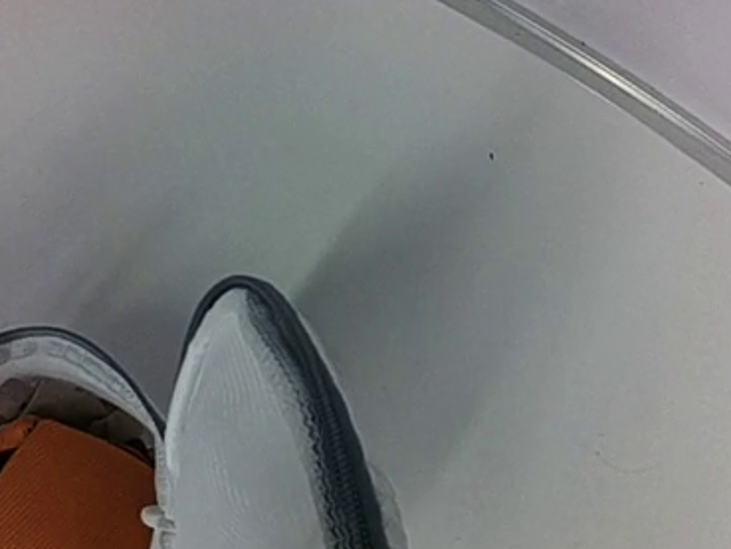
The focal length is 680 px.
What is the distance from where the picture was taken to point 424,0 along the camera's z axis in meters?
0.487

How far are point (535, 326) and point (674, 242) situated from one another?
0.126 m

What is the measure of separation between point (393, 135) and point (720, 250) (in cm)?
24.3

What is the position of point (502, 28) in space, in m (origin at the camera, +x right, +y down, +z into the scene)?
(0.102, -0.187, 0.489)

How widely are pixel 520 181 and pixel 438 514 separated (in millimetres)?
218

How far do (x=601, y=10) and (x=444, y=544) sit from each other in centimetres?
39.5

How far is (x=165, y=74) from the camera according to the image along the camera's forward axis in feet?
1.441

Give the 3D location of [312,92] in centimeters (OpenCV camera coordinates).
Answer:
(-3.6, -12.2, 44.5)

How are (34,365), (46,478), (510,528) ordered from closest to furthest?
(46,478) → (34,365) → (510,528)

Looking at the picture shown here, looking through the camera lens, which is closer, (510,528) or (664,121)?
(510,528)

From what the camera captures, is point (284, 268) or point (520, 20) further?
point (520, 20)

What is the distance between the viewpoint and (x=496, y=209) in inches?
16.85

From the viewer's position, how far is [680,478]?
376 mm

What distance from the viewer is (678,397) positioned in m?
0.395

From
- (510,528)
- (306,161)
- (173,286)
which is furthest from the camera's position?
(306,161)

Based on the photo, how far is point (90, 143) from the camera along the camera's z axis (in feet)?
1.359

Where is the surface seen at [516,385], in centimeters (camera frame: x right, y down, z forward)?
(8.8, 6.5, 38.7)

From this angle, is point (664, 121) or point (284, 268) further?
point (664, 121)

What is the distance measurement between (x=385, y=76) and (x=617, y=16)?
0.187 meters

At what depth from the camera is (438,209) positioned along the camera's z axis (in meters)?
0.423

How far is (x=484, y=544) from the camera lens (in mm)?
352

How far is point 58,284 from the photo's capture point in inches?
14.94

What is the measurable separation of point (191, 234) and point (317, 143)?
100mm
